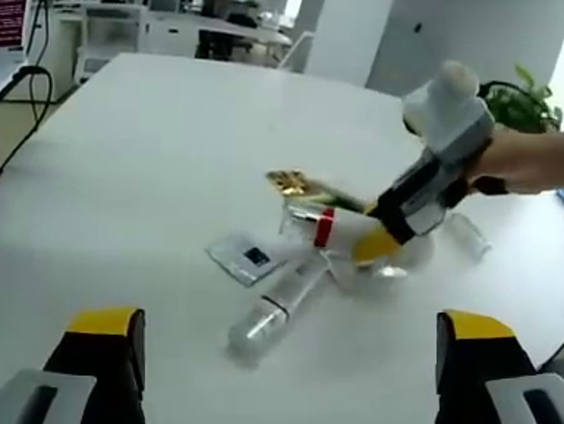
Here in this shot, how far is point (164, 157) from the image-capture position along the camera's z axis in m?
0.43

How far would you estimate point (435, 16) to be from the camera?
2.59 metres

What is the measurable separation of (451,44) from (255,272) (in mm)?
3295

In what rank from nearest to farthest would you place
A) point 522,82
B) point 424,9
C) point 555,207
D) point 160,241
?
point 160,241 → point 555,207 → point 522,82 → point 424,9

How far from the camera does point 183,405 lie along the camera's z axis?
0.603 feet

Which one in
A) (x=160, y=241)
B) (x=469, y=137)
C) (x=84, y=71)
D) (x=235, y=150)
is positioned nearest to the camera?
(x=469, y=137)

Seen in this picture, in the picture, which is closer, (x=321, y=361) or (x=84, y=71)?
(x=321, y=361)

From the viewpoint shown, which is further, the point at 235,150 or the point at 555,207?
the point at 555,207

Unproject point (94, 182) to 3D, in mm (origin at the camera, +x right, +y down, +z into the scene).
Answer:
(-241, -31, 346)

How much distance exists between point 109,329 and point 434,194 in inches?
9.93

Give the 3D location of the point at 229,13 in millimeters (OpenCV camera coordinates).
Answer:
(-596, -2126, 2846)

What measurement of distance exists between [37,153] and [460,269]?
2.090ft

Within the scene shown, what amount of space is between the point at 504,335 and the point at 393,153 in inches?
25.28

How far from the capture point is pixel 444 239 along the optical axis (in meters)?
0.43

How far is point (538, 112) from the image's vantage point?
2.423ft

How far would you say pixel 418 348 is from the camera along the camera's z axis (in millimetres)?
264

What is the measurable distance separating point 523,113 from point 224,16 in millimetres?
3146

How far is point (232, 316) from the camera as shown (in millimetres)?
260

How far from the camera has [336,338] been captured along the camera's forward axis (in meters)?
0.26

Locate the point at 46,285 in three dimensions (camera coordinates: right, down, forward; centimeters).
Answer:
(-21.4, 7.4, 21.8)

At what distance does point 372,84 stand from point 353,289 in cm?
390.2

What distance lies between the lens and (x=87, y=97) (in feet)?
1.78

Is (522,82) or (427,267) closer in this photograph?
(427,267)
